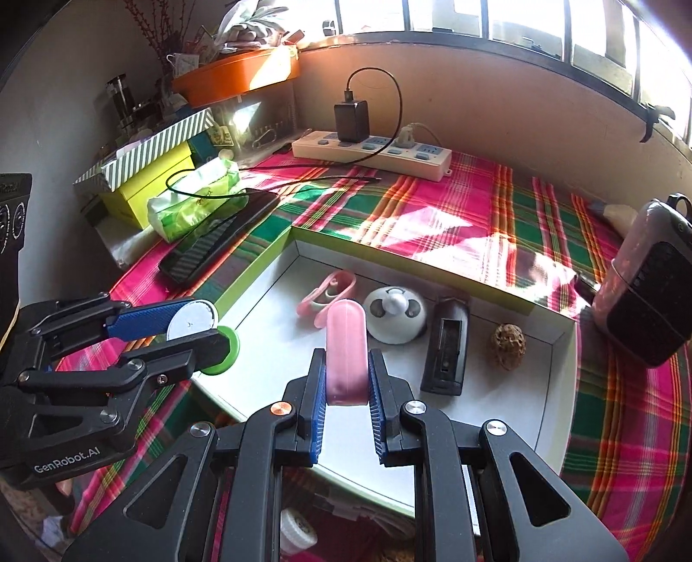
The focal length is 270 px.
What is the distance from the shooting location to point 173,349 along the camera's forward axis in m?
0.10

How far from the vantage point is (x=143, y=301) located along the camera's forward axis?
0.24 meters

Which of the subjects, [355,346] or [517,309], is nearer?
[355,346]

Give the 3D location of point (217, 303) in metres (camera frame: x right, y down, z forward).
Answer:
(-0.089, 0.010, 0.173)

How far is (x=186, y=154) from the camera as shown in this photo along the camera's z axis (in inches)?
14.11

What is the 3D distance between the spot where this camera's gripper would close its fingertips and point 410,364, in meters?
0.06

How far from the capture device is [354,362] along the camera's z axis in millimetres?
108

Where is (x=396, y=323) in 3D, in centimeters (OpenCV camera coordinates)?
(3.5, 2.2, 17.2)

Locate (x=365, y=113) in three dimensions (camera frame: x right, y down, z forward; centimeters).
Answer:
(3.3, -27.1, 34.4)

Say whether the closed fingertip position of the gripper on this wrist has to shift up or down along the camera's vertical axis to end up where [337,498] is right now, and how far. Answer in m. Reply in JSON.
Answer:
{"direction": "down", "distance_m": 0.073}

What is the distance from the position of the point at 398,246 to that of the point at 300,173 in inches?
8.60

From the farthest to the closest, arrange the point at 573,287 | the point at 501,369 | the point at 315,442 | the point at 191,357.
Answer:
the point at 573,287, the point at 501,369, the point at 191,357, the point at 315,442

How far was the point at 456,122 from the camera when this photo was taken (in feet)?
1.20

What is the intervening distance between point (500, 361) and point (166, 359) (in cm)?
18.4

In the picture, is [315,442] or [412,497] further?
[412,497]

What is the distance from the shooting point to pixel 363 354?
0.11 m

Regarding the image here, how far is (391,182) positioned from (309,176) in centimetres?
12.0

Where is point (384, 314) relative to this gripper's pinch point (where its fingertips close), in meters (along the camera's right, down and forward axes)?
(0.026, -0.021, 0.046)

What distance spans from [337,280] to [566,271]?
23.7cm

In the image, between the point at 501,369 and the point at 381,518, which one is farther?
the point at 501,369

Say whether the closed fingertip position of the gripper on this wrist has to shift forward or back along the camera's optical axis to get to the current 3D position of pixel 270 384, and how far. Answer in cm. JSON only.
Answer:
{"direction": "forward", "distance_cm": 4.0}

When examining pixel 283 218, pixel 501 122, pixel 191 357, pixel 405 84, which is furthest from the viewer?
pixel 405 84

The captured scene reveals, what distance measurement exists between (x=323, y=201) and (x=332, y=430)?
249mm

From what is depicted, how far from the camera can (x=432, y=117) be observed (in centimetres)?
38.3

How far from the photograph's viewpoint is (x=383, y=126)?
0.44m

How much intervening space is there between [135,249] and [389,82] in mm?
513

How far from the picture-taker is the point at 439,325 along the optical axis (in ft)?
0.53
